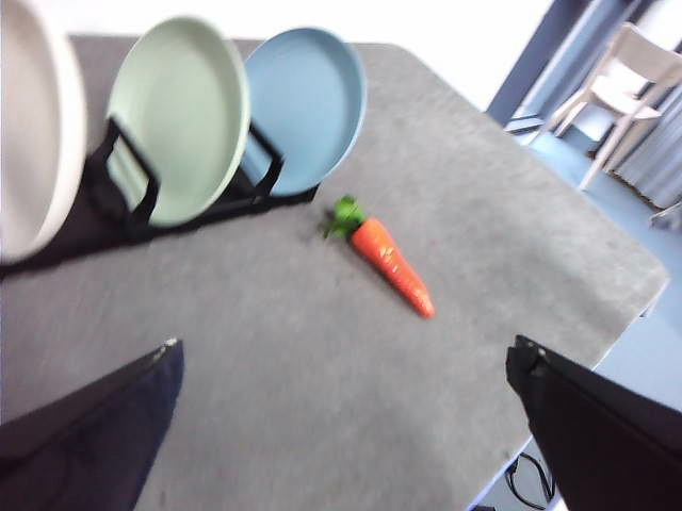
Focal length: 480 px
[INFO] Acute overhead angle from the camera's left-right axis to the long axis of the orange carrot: 40°
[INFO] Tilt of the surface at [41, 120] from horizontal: 70°
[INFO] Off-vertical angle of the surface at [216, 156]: 27°
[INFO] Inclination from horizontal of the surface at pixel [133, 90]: 65°
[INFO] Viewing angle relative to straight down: 47°
